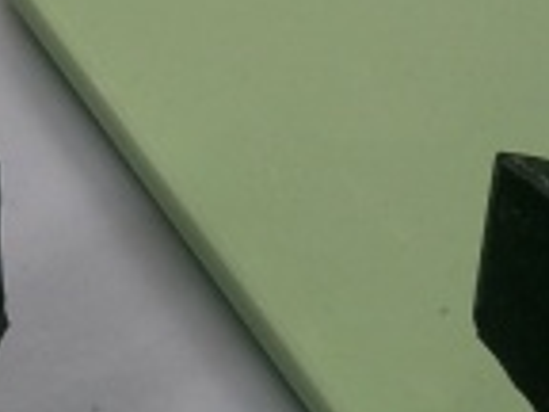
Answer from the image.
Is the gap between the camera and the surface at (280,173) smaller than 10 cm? no
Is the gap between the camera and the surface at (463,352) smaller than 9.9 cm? no
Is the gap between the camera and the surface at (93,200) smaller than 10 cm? no
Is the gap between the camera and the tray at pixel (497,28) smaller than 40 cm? yes
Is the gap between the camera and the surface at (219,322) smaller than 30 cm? yes
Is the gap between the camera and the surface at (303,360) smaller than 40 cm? yes
